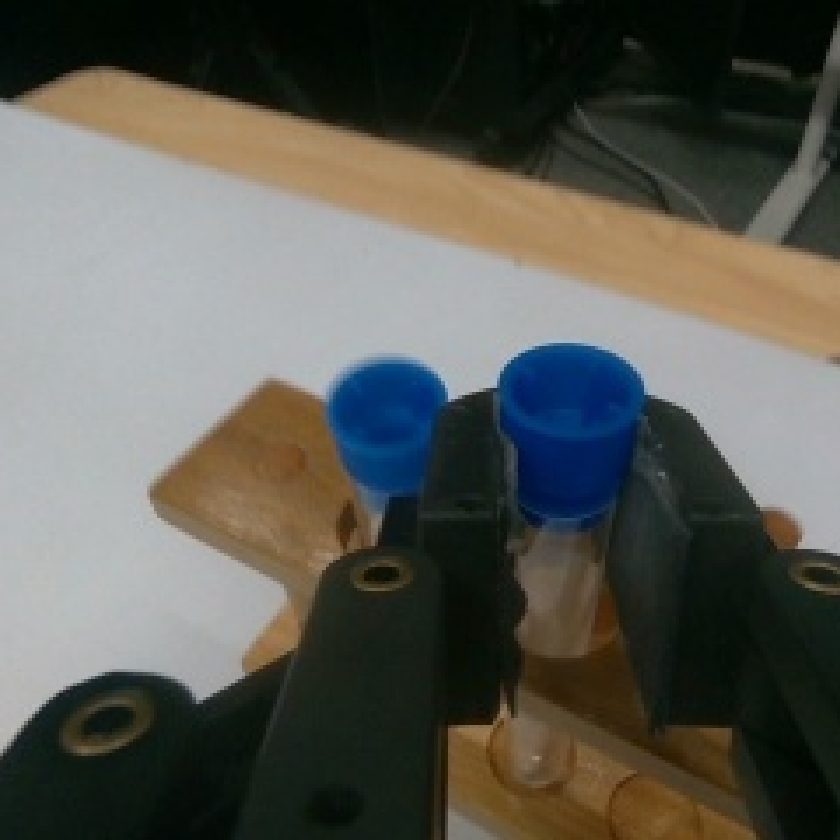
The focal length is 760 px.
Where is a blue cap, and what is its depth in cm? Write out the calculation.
Pixel: (568, 386)
Opposite edges: (570, 344), (570, 516)
Apparent size = 516 − 344 = 172 px
Real size ≈ 1.8 cm
Depth = focal length × real size / apparent size = 760 × 1.8 / 172 = 8.0 cm
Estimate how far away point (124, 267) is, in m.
0.33
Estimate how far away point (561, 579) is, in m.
0.09
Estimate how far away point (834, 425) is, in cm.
26.2
